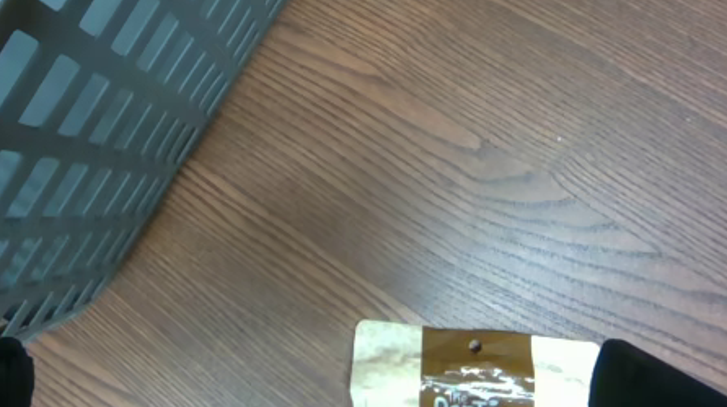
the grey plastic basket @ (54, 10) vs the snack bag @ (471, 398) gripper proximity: grey plastic basket
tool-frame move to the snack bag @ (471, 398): 0.107 m right, 0.201 m down and 0.172 m forward
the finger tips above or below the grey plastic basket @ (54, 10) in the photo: below
